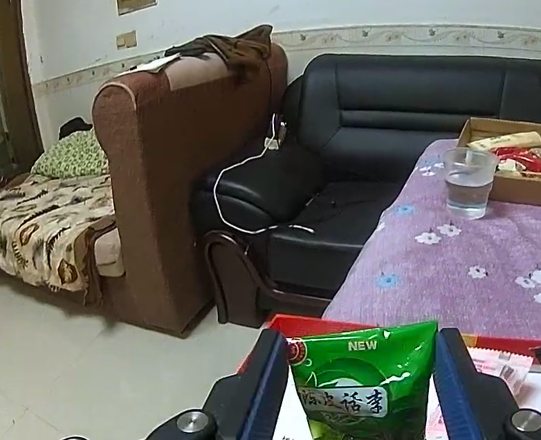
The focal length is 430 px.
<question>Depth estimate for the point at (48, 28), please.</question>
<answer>2.6 metres.</answer>
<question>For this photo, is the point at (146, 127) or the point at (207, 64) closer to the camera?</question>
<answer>The point at (146, 127).</answer>
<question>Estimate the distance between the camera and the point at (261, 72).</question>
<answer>1.6 metres.</answer>
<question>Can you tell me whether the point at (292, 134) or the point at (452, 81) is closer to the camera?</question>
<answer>The point at (452, 81).</answer>
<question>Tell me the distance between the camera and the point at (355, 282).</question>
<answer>0.4 metres.</answer>
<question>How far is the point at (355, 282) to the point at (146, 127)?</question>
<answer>1.0 metres.</answer>
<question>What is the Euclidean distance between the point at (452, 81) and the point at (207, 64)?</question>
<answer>0.9 metres.</answer>
